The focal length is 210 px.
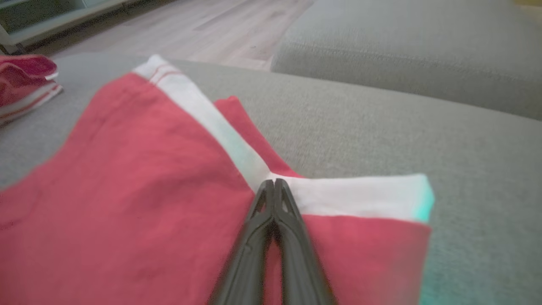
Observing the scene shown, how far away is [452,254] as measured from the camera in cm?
9.5

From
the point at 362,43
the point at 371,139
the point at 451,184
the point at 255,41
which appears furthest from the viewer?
the point at 255,41

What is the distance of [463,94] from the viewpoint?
1.067 ft

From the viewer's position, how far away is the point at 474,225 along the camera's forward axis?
103mm

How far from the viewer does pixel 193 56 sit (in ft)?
3.85

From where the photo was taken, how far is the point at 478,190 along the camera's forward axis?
4.62 inches

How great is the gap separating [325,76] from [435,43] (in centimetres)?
18.5

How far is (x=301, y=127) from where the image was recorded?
16.2cm

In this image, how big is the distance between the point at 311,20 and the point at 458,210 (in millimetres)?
455

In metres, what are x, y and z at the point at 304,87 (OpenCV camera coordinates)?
(0.034, -0.084, 0.213)

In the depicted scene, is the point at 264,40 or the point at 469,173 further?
the point at 264,40

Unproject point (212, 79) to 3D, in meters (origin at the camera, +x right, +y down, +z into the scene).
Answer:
(-0.065, -0.100, 0.230)

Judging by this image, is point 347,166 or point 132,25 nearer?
point 347,166

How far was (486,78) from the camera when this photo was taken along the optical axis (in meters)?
0.31

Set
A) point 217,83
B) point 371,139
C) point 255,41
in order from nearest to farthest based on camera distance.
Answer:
1. point 371,139
2. point 217,83
3. point 255,41

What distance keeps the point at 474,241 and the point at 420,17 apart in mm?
465

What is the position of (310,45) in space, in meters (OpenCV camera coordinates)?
(0.073, -0.234, 0.388)

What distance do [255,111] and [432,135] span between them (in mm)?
140

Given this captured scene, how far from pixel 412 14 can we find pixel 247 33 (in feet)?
4.01

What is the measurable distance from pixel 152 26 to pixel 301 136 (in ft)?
6.66

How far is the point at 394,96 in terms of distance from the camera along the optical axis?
20.0cm

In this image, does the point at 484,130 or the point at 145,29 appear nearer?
the point at 484,130

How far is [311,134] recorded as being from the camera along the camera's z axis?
156mm
